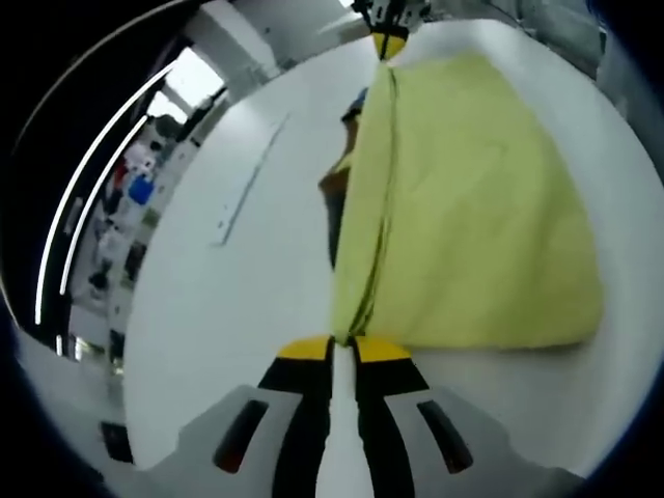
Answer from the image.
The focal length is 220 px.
What's the straight distance from the spot at (x=404, y=68) over to the pale yellow garment seen at (x=477, y=218)?
A: 11 inches
B: 6 inches
A
How far does the spot at (x=186, y=334) sit from the white desk seen at (x=239, y=301)?
A: 5 inches
B: 11 inches
A
How far does the pale yellow garment seen at (x=477, y=218) lie from the point of view of this shot?
A: 13 inches
B: 5 inches
C: 8 inches
D: 21 inches
B
Which of the white desk seen at (x=239, y=301) and the spot at (x=291, y=293) is the camera farther from?
A: the white desk seen at (x=239, y=301)
B: the spot at (x=291, y=293)
A
Please determine whether the spot at (x=259, y=322) is closer to the camera than the spot at (x=404, y=68).
A: Yes
B: No
A
How far is the spot at (x=186, y=334) from me, looking through this camera?
A: 5 inches
B: 3 inches
C: 1 inch
D: 9 inches
D
What's farther from the viewpoint: the spot at (x=229, y=122) or the spot at (x=454, y=254)?
A: the spot at (x=454, y=254)
B: the spot at (x=229, y=122)
B
How far does the camera sit from the spot at (x=306, y=214)?
A: 8 inches
B: 17 inches
C: 36 inches
A
